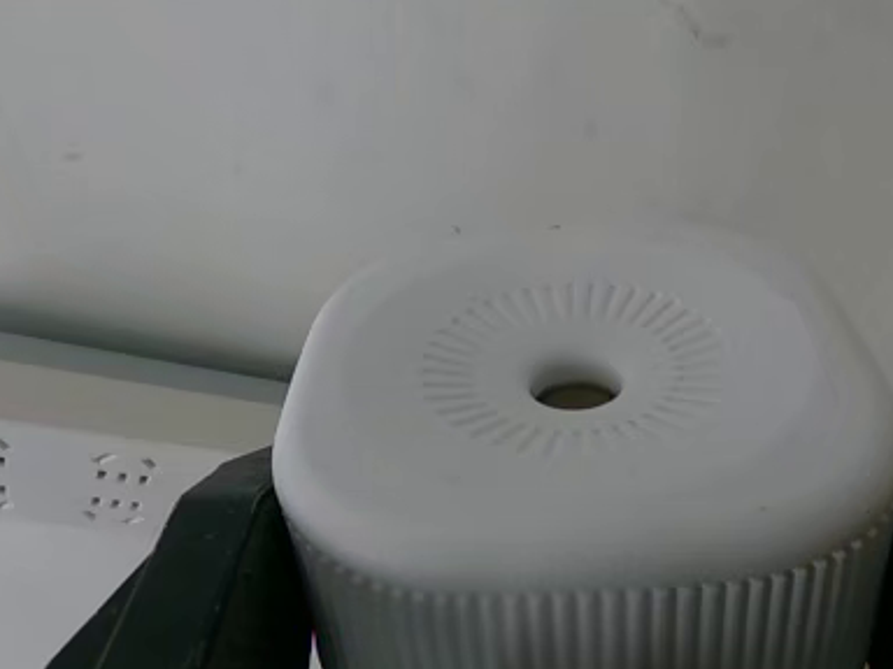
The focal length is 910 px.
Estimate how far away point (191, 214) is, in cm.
26.4
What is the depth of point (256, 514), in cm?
7.7
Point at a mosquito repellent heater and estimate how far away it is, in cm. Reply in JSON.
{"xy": [587, 468], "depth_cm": 7.3}
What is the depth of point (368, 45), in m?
0.22
